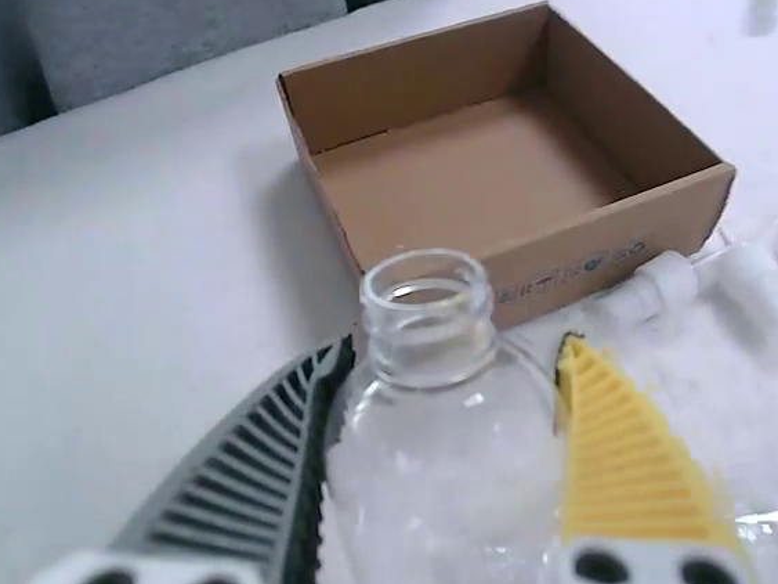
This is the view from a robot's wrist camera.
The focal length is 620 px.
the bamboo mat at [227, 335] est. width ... Bamboo mat not found
the cardboard box at [590, 252] z distance from camera ... 25 centimeters
